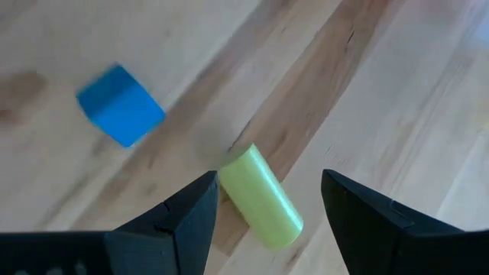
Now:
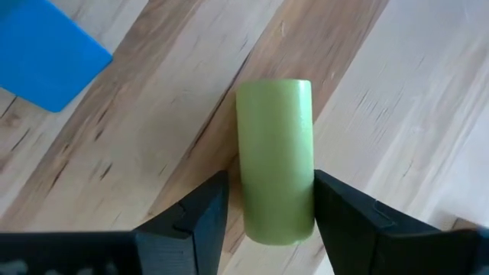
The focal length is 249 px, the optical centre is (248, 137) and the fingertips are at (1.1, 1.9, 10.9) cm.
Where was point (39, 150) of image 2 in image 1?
[112, 171]
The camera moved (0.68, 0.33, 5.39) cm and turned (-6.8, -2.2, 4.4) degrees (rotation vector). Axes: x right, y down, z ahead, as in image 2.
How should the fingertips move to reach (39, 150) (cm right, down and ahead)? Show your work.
In image 1: (112, 171)
Lens distortion: small
Corrected for the turn = (112, 171) rotated by (6.8, 2.2, -4.4) degrees = (127, 151)
Shift in x = 127 − 39 = 88 px
Pixels from centre = 127 − 248 = -121 px
Depth = (focal length × move right − pixels from centre × move ahead) / shift = (249 × 0.68 − (-121) × 5.39) / 88 = (169.32 − (-652.19)) / 88 = 821.51 / 88 = 9.3 cm
Right of the camera ≈ -8.0 cm
Down from the camera ≈ 0.5 cm
From the fingertips = (right, down, depth) − fingertips = (-8.0, 0.5, 9.3) − (1.1, 1.9, 10.9) = (-9.1, -1.4, -1.6) cm
Between the fingers? no
